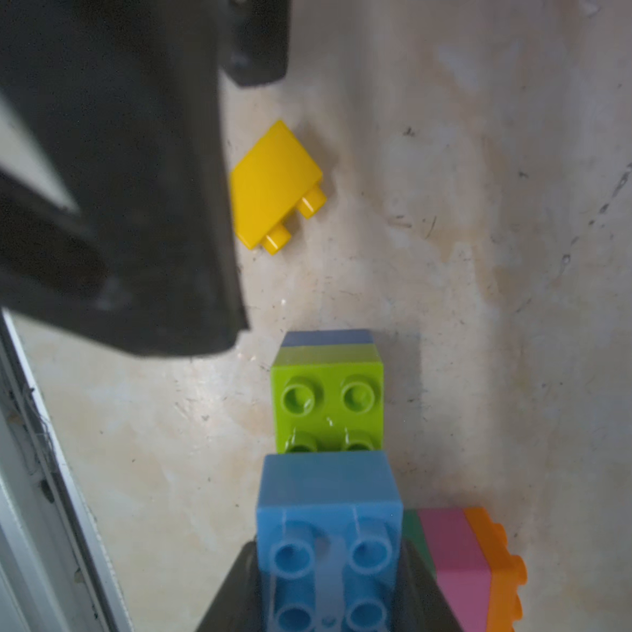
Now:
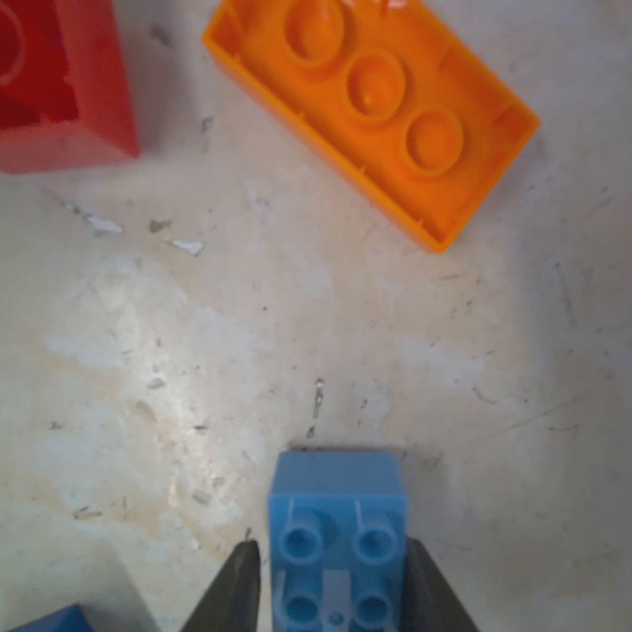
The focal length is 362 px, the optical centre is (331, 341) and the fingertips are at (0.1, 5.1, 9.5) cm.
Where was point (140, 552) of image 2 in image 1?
[425, 272]
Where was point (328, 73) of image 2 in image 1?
out of view
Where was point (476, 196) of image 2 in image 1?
out of view
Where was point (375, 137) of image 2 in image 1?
out of view
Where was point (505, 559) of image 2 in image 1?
out of view
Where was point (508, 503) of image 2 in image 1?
out of view
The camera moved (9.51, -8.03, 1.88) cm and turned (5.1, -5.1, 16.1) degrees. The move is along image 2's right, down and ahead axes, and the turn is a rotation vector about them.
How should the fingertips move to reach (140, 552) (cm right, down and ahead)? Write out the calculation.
In image 1: (425, 272)
Lens distortion: small
Without the rotation = (425, 272) rotated by (-5.1, 5.1, -16.1) degrees = (439, 275)
Disparity in x = 439 − 140 = 299 px
Pixels from centre = 439 − 331 = 108 px
Depth = (focal length × move right − pixels from centre × move ahead) / disparity = (362 × 9.51 − 108 × 1.88) / 299 = (3442.62 − 203.04) / 299 = 3239.58 / 299 = 10.8 cm
Right of the camera ≈ -5.7 cm
Down from the camera ≈ 5.9 cm
From the fingertips = (right, down, depth) − fingertips = (-5.7, 5.9, 10.8) − (0.1, 5.1, 9.5) = (-5.8, 0.8, 1.3) cm
Is that point where the fingertips would close? no
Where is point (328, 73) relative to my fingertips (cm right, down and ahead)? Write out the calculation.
In image 1: out of view, so can't triangulate
Depth by eye ≈ 7.6 cm
Right of the camera ≈ -0.1 cm
Down from the camera ≈ -5.3 cm
From the fingertips = (right, down, depth) − fingertips = (-0.1, -5.3, 7.6) − (0.1, 5.1, 9.5) = (-0.2, -10.4, -1.9) cm
Is that point where the fingertips would close? no
